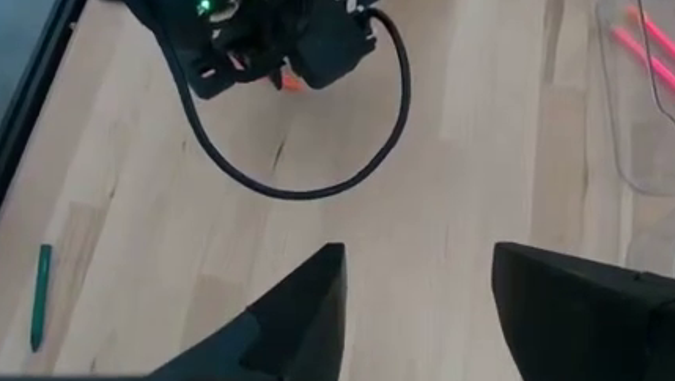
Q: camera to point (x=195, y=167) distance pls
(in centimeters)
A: 47.8
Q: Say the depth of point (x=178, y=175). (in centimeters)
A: 47.6
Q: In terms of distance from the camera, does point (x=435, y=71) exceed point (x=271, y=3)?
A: Yes.
